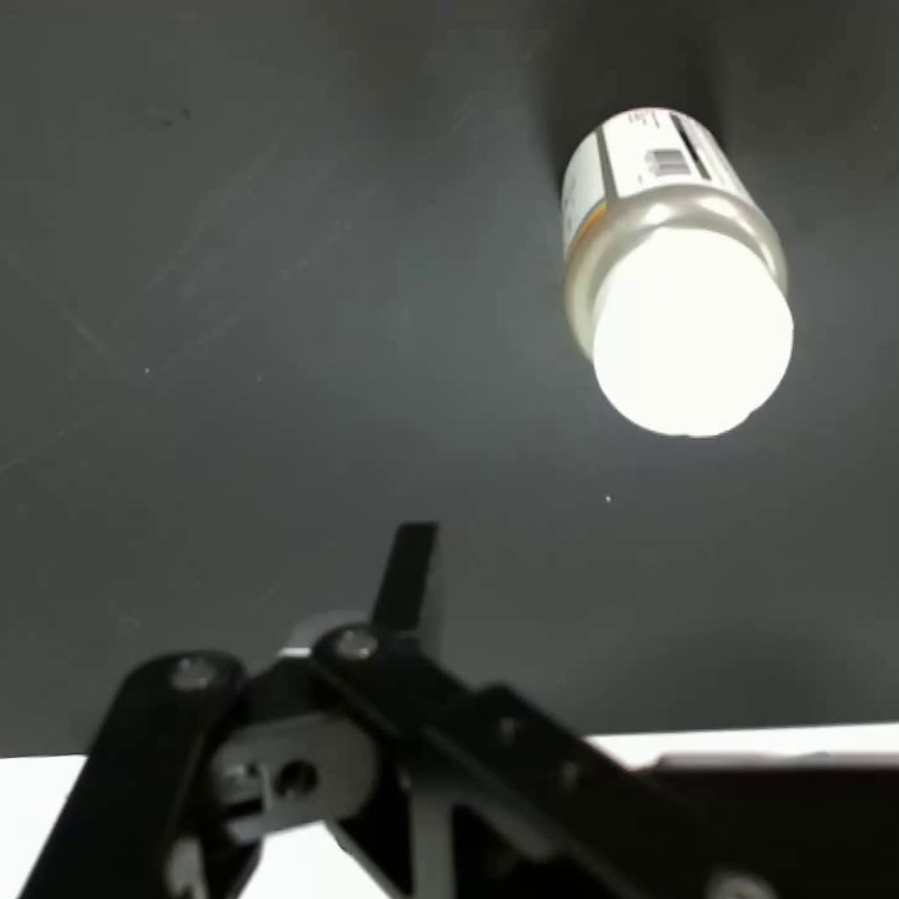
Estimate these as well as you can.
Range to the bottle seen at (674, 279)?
Looks like 0.182 metres.

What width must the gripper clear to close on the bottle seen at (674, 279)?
Around 0.047 metres, I'd say.

